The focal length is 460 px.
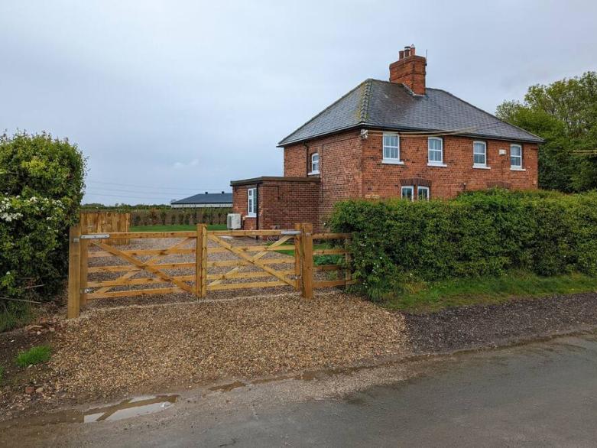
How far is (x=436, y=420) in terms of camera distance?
480cm

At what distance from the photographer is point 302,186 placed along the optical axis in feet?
74.5

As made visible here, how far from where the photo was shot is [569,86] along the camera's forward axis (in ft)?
168

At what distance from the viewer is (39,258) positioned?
307 inches

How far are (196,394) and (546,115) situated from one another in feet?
175

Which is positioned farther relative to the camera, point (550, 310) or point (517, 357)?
point (550, 310)

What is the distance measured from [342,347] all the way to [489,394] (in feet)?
7.56

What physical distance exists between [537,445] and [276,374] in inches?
123

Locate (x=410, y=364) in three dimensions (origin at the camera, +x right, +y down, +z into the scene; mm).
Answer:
(1622, 2026, 6705)

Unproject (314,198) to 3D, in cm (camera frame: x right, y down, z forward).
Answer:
(80, -127, 2301)

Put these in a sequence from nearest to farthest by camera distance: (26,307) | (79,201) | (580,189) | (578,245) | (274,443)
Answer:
1. (274,443)
2. (26,307)
3. (79,201)
4. (578,245)
5. (580,189)

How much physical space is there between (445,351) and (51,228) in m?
6.76

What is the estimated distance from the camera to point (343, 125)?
2152 cm

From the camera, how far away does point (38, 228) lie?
24.8 ft

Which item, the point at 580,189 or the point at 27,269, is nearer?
the point at 27,269

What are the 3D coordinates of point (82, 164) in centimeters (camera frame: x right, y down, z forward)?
(-471, -129, 1007)

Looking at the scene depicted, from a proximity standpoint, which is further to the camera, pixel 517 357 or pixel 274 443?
pixel 517 357

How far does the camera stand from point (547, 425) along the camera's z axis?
468 cm

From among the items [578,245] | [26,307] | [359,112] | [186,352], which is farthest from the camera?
[359,112]

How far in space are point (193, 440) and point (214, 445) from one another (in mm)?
223

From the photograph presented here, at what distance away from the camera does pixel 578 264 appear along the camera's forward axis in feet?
41.9

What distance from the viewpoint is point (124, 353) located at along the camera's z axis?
6.56 meters

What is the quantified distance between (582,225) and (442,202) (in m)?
4.78
